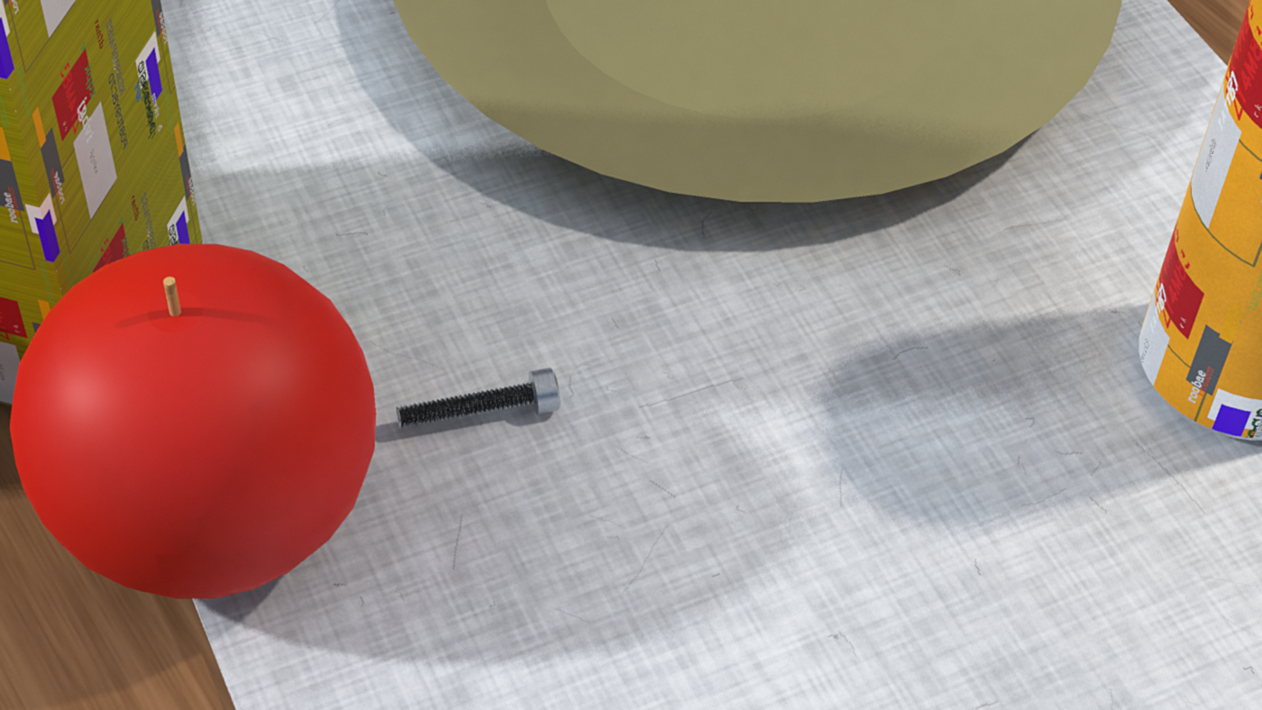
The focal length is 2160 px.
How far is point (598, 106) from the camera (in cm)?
61.6
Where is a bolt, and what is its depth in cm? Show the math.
Location: (488, 400)
Edges: (396, 417), (558, 388)
Span in the image = √((558 − 396)² + (417 − 388)²) = 165 px
Real span ≈ 4.1 cm
Distance from the camera = focal length × real span ÷ span in the image = 2160 × 4.1 ÷ 165 = 53.7 cm
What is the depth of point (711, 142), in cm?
60.8
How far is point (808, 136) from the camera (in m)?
0.61
